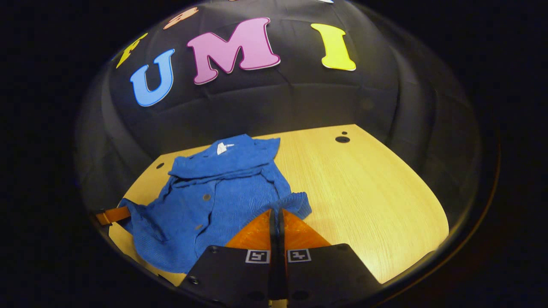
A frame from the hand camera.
Operator: Which is nearer in depth, the point at (347,228) or the point at (196,156)? Answer in JSON.
Robot: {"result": "point at (347,228)"}
Operator: What's the front-to-back distance from the point at (201,159) to the point at (267,129), relative to the camera in mm? Answer in JSON.
Robot: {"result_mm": 101}
Operator: Which has more distance from the camera: the point at (293,63) or the point at (356,221)? Answer in JSON.
Robot: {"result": "point at (293,63)"}
Operator: What depth does the camera see the point at (237,147) at in mm? Answer in JSON.
Robot: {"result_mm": 520}
